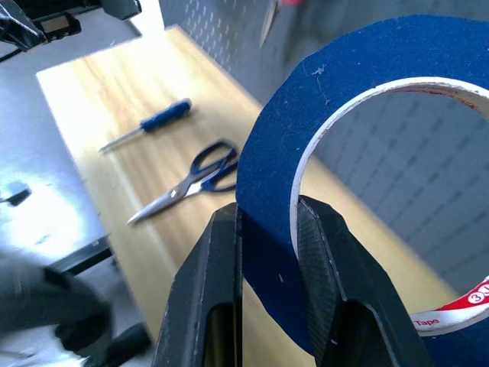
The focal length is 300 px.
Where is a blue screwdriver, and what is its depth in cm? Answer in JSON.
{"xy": [179, 108], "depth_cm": 48.0}
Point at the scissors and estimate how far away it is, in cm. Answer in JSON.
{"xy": [202, 179], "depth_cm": 41.3}
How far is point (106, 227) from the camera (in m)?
0.38
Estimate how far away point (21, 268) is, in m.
0.41
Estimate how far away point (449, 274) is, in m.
0.31
